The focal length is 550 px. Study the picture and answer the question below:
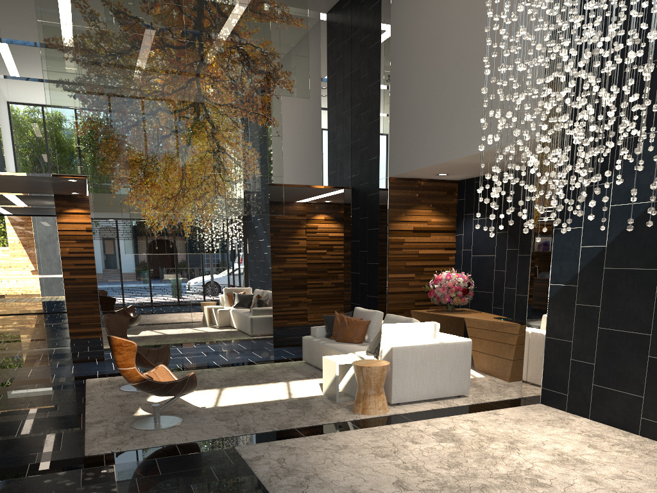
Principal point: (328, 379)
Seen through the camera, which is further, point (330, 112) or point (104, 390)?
point (330, 112)

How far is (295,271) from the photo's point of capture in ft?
42.0

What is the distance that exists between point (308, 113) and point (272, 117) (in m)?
1.35

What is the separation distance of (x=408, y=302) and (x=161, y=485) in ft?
20.1

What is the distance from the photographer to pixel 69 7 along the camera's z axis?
696 centimetres

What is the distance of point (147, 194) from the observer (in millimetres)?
7735

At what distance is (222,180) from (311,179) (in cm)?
199

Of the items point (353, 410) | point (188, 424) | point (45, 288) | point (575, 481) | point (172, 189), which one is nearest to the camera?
point (575, 481)

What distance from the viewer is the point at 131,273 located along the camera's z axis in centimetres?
871

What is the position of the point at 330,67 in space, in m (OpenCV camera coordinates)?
(0.03, -5.24, 9.29)

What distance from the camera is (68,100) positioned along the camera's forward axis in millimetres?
7156

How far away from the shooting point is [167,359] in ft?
22.9

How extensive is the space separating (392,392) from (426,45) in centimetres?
487

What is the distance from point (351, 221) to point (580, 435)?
20.6 feet

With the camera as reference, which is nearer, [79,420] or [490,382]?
[79,420]

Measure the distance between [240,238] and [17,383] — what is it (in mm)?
4081

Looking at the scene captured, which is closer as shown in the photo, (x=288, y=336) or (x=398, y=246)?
(x=398, y=246)

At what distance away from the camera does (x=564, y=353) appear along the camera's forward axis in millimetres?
5708

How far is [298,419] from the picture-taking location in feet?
18.3

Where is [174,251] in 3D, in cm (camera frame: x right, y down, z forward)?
(-224, -185, 803)

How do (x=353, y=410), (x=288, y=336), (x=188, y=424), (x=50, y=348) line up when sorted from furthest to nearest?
(x=288, y=336), (x=50, y=348), (x=353, y=410), (x=188, y=424)

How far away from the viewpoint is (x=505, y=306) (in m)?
8.33

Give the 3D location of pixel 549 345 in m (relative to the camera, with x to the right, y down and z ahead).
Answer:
(2.35, -0.37, 5.89)
